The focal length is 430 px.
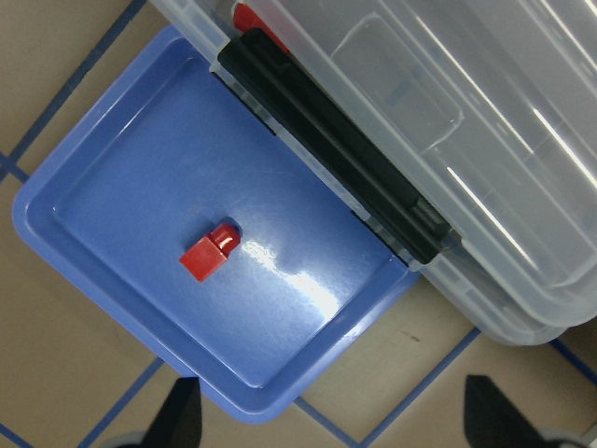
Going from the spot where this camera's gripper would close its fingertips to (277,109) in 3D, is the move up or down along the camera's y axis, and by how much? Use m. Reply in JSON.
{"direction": "up", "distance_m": 0.125}

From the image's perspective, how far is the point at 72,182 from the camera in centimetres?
41.9

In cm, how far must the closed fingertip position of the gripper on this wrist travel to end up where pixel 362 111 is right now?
15.8

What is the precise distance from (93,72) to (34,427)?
38.0cm

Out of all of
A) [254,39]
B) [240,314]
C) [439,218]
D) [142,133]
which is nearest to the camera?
[254,39]

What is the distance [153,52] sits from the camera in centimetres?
38.1

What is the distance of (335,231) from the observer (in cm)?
44.3

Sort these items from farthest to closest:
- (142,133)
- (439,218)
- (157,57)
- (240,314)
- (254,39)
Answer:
(240,314) > (142,133) > (157,57) > (439,218) > (254,39)

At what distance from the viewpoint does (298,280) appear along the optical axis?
0.45 meters

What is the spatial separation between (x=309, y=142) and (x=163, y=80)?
8.62 inches

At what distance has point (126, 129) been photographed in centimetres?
41.6

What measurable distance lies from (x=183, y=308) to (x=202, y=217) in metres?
0.10

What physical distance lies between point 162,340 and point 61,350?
118 mm

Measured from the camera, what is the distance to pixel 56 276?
1.434 feet

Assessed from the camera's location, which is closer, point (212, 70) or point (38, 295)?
point (212, 70)

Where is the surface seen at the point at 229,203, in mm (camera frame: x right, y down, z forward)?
(-73, -20, 433)

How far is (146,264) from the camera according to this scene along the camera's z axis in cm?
43.9

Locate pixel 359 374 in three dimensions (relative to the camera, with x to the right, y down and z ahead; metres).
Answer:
(0.062, 0.165, 0.470)

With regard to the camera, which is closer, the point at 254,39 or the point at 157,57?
the point at 254,39

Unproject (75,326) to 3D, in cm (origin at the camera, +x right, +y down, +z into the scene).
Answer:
(-23.6, 10.7, 44.7)

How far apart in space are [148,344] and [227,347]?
7.9 cm

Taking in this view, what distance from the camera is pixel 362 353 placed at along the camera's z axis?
0.47 metres

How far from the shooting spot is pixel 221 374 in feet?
1.48

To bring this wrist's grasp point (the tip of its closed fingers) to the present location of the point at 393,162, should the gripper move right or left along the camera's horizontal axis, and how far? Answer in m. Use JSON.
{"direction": "right", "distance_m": 0.044}

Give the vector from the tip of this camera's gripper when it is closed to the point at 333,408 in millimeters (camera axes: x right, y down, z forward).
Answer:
(22, 145, 315)

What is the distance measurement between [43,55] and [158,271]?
230mm

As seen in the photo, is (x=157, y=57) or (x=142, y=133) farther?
(x=142, y=133)
